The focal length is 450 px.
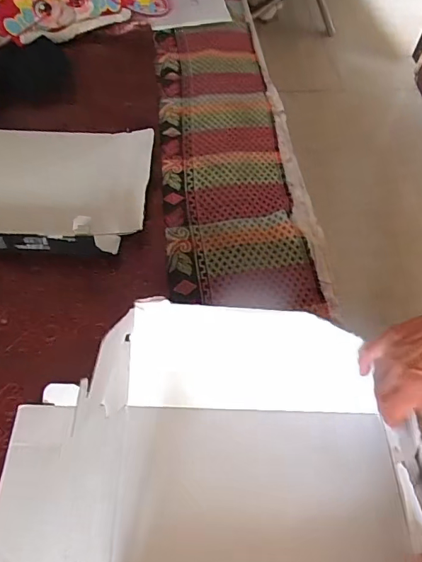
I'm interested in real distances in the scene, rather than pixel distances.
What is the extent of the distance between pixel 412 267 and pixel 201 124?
875mm

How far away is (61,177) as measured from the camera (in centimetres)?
68.8

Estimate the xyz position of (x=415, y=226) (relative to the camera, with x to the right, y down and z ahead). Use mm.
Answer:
(647, -173, 1427)

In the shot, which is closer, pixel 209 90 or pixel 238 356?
pixel 238 356

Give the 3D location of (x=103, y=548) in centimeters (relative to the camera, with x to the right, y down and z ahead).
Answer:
(-10.2, 25.3, 45.3)

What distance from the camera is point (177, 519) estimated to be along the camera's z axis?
1.597 ft

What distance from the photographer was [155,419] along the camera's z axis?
0.524 meters

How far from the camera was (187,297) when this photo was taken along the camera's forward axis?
630 millimetres

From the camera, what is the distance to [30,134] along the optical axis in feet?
2.449

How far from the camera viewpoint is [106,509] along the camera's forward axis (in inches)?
18.68

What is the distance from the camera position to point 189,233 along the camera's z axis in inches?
26.85

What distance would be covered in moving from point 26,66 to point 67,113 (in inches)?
6.53

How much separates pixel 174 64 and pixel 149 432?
0.709 m

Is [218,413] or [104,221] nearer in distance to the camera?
[218,413]

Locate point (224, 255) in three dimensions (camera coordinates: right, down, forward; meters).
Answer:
(0.020, -0.039, 0.669)

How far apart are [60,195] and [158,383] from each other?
33.1cm

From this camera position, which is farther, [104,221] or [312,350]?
[104,221]

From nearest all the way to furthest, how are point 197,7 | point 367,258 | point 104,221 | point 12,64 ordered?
point 104,221 < point 12,64 < point 197,7 < point 367,258

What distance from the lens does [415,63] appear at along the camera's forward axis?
1.810m

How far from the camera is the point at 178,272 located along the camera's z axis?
645 mm

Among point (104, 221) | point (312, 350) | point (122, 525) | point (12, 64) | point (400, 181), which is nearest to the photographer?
point (122, 525)

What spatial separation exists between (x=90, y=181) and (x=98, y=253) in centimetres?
12.0

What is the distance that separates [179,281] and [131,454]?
0.761ft
